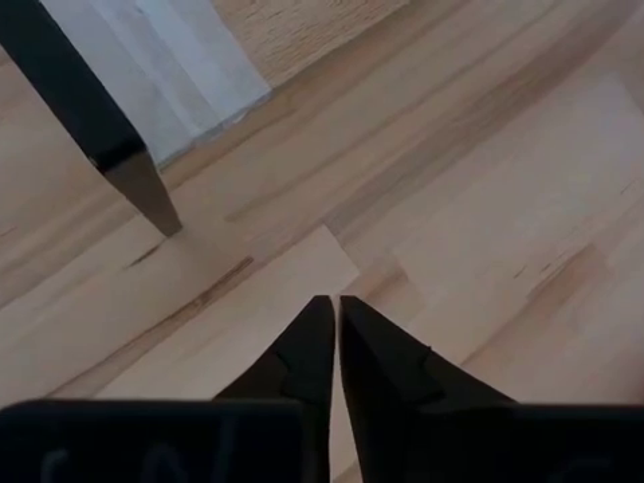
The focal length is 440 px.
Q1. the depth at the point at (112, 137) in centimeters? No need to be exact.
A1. I'd say 8 centimetres.

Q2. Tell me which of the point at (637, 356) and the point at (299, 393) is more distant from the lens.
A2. The point at (637, 356) is more distant.

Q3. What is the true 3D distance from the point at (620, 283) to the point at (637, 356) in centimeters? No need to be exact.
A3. approx 6 centimetres

